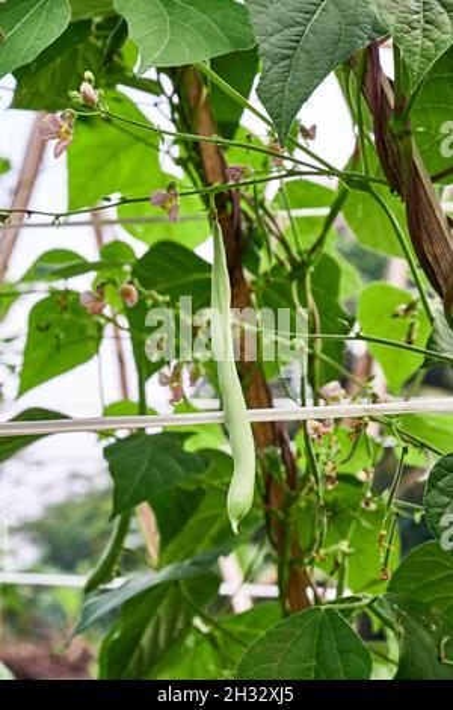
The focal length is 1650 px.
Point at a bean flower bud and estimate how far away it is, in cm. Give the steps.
Pixel: (58, 130)
Edges: (56, 114), (59, 156)
Size in the image = √((59 − 56)² + (156 − 114)²) = 42 px
Actual size ≈ 1.8 cm
Distance = focal length × actual size / size in the image = 1650 × 1.8 / 42 = 70.7 cm
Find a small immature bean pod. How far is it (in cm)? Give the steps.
Pixel: (230, 388)
Edges: (215, 216), (236, 530)
Size in the image = √((236 − 215)² + (530 − 216)²) = 315 px
Actual size ≈ 12.1 cm
Distance = focal length × actual size / size in the image = 1650 × 12.1 / 315 = 63.4 cm
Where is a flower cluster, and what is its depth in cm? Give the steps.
Pixel: (100, 298)
Edges: (80, 302), (138, 293)
Size in the image = √((138 − 80)² + (302 − 293)²) = 59 px
Actual size ≈ 3.1 cm
Distance = focal length × actual size / size in the image = 1650 × 3.1 / 59 = 86.7 cm
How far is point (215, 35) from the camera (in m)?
0.657
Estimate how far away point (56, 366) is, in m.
1.012
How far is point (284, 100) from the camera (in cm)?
61.2
